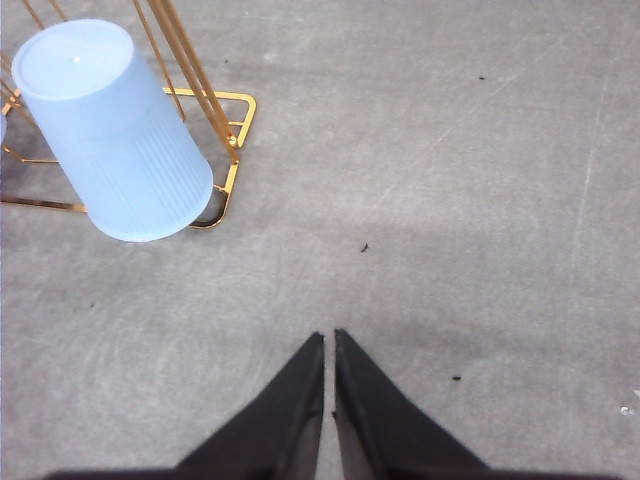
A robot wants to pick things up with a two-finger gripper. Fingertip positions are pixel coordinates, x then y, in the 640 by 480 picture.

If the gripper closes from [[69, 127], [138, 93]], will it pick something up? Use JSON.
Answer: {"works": false, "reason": "too_narrow"}

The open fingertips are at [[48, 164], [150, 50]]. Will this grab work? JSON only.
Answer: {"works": true}

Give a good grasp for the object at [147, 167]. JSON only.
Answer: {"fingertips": [[30, 156], [173, 67]]}

